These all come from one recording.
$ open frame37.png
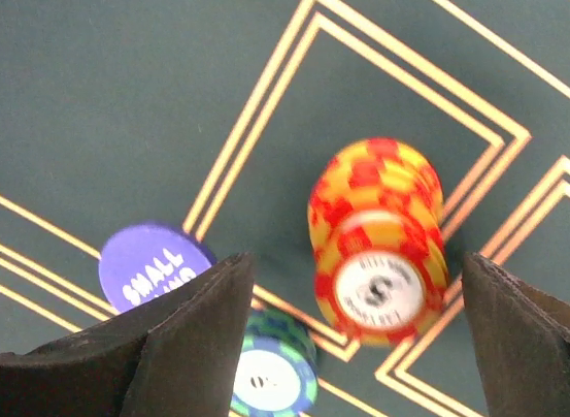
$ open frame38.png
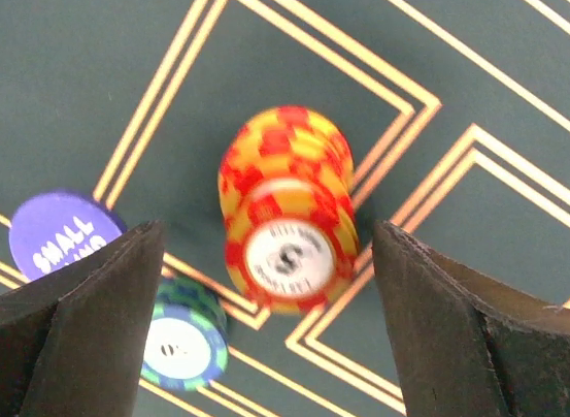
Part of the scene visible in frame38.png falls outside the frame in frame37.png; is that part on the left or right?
right
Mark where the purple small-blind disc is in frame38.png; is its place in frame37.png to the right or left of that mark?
right
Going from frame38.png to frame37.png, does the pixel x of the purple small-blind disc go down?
no
